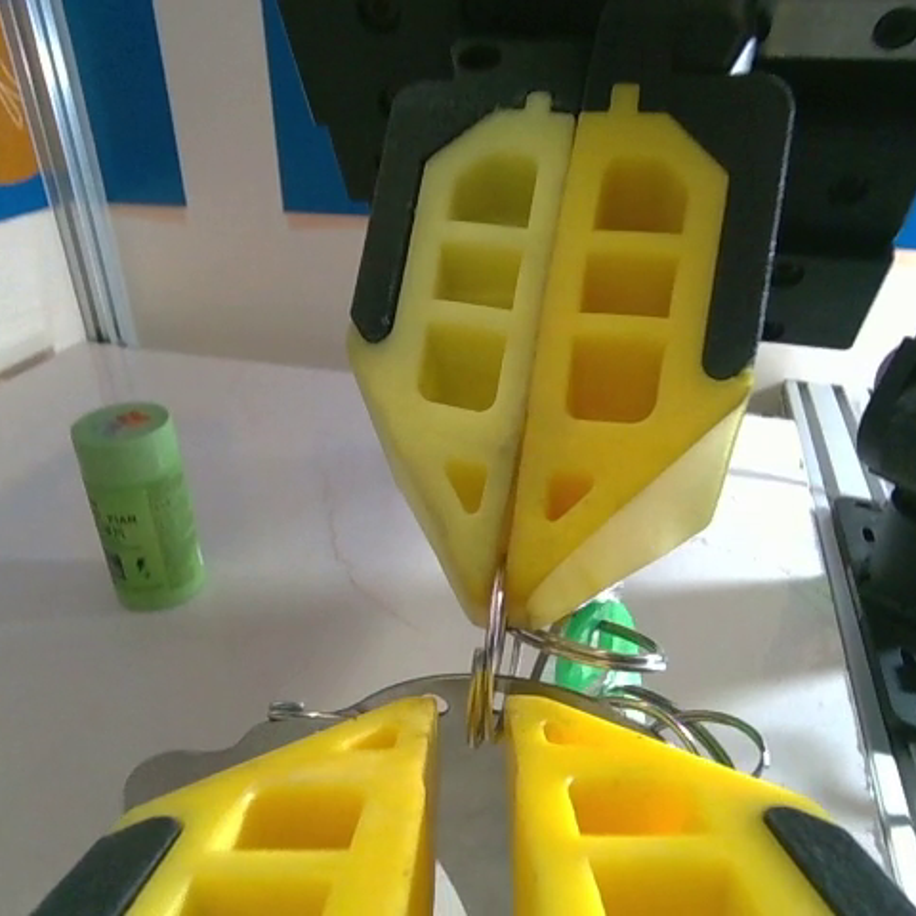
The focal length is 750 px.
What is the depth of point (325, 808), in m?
0.07
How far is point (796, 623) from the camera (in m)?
0.41
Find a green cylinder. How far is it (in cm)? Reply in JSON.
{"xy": [126, 447], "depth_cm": 37.0}
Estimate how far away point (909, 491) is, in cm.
36.4
